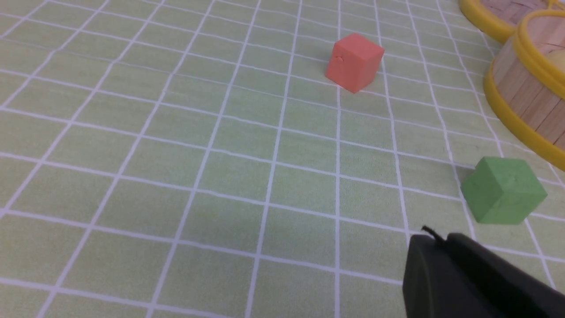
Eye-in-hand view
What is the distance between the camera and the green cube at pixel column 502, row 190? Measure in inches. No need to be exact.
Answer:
10 inches
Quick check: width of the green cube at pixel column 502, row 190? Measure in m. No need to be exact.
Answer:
0.05 metres
